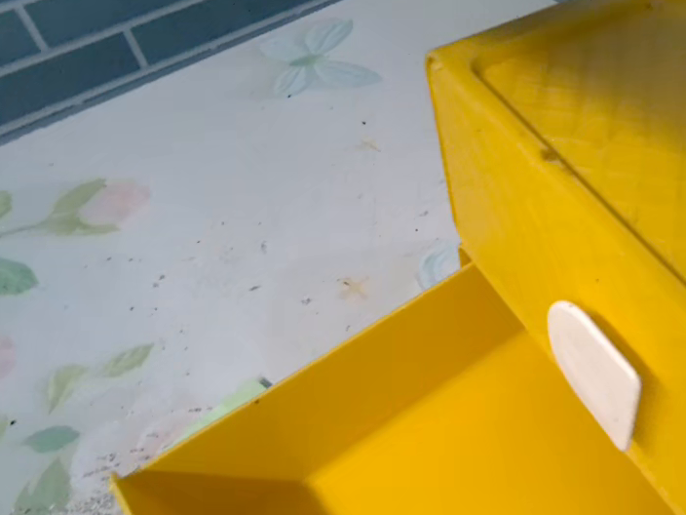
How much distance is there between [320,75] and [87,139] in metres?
0.180

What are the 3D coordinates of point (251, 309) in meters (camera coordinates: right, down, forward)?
(-0.052, 0.033, 0.471)

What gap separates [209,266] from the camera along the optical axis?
0.506 meters

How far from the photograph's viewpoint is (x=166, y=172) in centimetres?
57.9

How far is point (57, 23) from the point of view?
68.2 cm

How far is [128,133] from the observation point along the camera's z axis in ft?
2.031

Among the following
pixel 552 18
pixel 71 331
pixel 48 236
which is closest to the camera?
pixel 552 18

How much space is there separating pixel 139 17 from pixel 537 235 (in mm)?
595

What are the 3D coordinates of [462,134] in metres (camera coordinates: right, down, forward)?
(0.037, -0.035, 0.206)

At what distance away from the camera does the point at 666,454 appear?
155mm

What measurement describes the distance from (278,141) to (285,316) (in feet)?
0.551

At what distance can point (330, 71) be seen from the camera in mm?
635

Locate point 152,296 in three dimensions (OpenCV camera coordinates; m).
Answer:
(-0.112, 0.027, 0.498)

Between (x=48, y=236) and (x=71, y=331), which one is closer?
(x=71, y=331)

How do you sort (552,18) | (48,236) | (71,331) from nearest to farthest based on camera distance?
(552,18) < (71,331) < (48,236)

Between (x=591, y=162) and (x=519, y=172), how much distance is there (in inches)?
0.86

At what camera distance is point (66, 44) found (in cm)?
69.3

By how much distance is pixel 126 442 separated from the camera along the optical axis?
42.6cm

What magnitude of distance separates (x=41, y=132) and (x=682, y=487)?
0.587 m

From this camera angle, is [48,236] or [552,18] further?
[48,236]

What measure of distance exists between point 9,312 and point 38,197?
0.331 feet

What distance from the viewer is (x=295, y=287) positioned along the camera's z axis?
0.477 m
